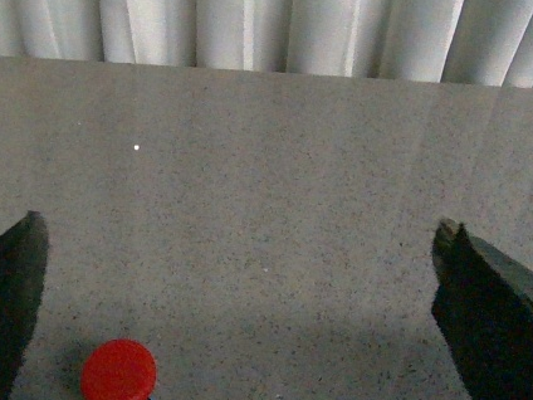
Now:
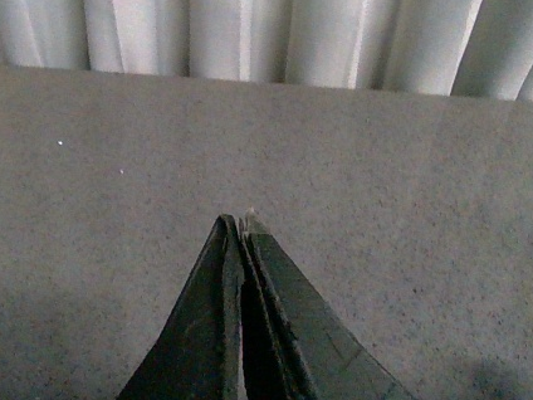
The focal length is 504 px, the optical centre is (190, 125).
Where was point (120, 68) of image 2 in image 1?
[132, 60]
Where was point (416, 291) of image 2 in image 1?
[402, 244]
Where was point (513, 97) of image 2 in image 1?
[499, 83]
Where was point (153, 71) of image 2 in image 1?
[163, 62]
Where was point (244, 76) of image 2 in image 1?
[248, 66]
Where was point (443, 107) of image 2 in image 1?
[433, 92]
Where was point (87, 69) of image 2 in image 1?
[102, 61]
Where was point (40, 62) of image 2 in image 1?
[58, 54]
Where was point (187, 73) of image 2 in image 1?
[195, 64]
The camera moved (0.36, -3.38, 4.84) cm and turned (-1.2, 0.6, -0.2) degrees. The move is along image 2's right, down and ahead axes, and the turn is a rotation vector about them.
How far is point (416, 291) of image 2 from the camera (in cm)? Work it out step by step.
Match in image 1: (402, 244)
Lens distortion: small
With the camera's turn undone = (402, 244) rotated by (1.2, -0.6, 0.2) degrees = (394, 233)
Shift in y = 233 − 291 = -58 px
Pixels from centre = 233 − 125 = 108 px
Depth = (focal length × move down − pixels from centre × move ahead) ÷ shift = (504 × (-3.38) − 108 × 4.84) ÷ (-58) = (-1703.52 − 522.72) ÷ (-58) = -2226.24 ÷ (-58) = 38.4 cm
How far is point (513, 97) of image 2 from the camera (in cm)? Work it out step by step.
Match in image 1: (499, 83)
Lens distortion: small
With the camera's turn undone = (499, 83) rotated by (1.2, -0.6, 0.2) degrees = (493, 74)
Shift in y = 74 − 97 = -23 px
Pixels from centre = 74 − 125 = -51 px
Depth = (focal length × move down − pixels from centre × move ahead) ÷ shift = (504 × (-3.38) − (-51) × 4.84) ÷ (-23) = (-1703.52 − (-246.84)) ÷ (-23) = -1456.68 ÷ (-23) = 63.3 cm
